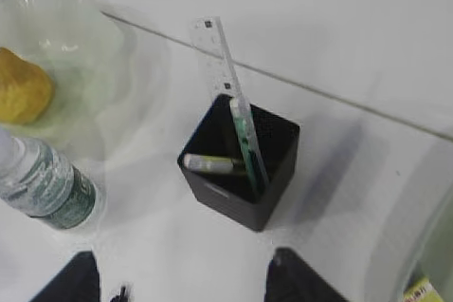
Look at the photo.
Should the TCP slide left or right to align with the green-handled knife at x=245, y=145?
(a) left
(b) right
b
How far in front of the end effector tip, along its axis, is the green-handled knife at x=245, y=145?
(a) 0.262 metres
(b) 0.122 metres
a
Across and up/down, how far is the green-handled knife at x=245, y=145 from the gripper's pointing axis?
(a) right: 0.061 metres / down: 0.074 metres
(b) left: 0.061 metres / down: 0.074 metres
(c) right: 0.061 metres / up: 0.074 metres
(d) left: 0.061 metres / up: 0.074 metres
a
